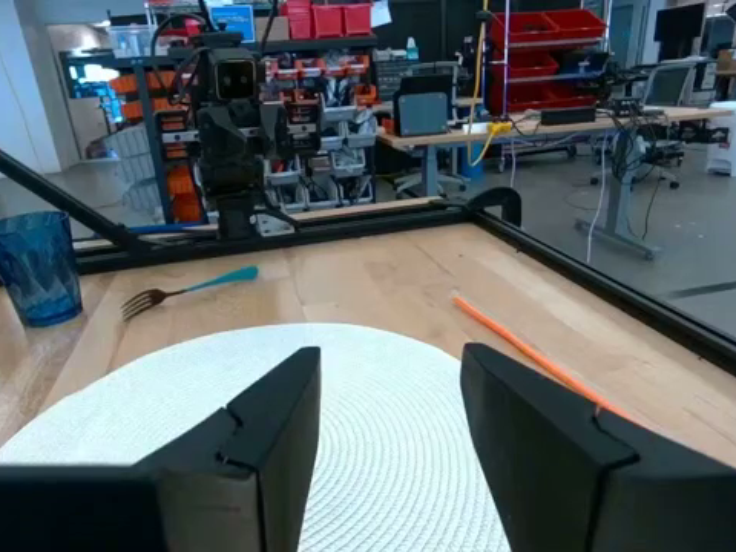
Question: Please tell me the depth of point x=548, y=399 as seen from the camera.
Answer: 0.078 meters

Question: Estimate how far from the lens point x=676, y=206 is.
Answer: 3.719 meters

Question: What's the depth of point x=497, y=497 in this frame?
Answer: 0.089 meters

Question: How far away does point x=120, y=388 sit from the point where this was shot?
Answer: 0.410 meters

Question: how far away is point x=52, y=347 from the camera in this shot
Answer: 0.484 meters

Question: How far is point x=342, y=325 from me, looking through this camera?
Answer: 0.495 meters

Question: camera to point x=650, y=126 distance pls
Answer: 2.591 meters

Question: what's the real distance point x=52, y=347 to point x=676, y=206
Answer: 4.171 meters

